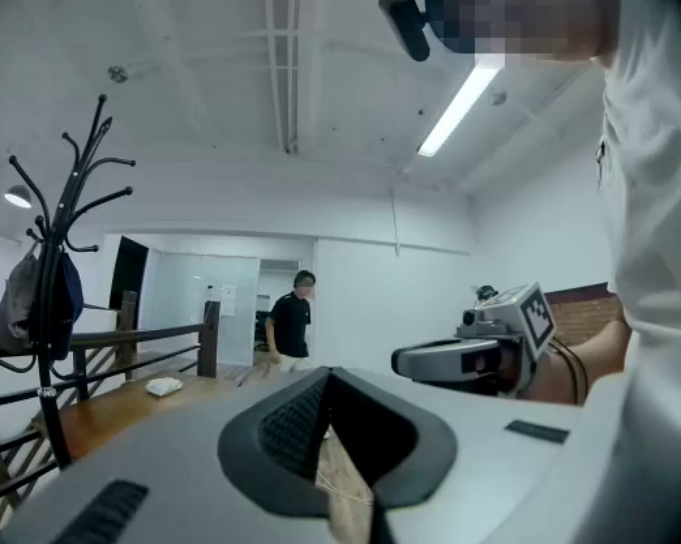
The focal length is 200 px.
The photo places point (x=168, y=133) at a depth of 1.95m.
Along the camera's viewing axis, point (x=470, y=232) is 2.94m out.
Point (x=303, y=260) appears at a camera distance of 4.37m.
